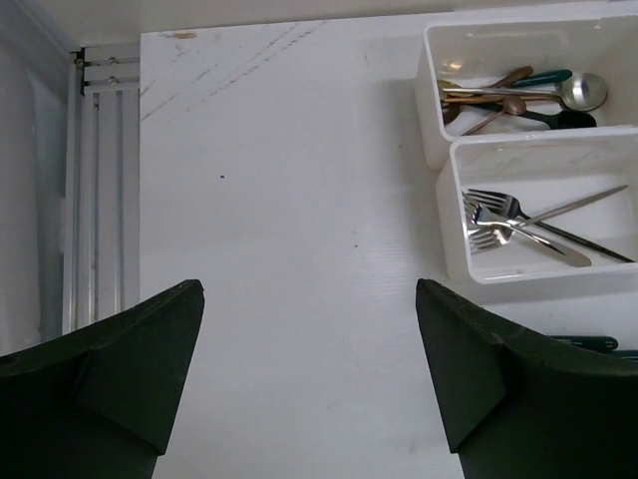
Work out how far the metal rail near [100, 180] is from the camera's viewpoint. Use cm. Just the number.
48.3
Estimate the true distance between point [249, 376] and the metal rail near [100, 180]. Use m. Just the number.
0.305
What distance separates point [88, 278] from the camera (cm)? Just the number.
45.9
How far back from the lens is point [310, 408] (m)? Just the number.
0.412
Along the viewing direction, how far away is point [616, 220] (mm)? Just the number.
463
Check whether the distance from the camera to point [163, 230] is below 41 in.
Yes.
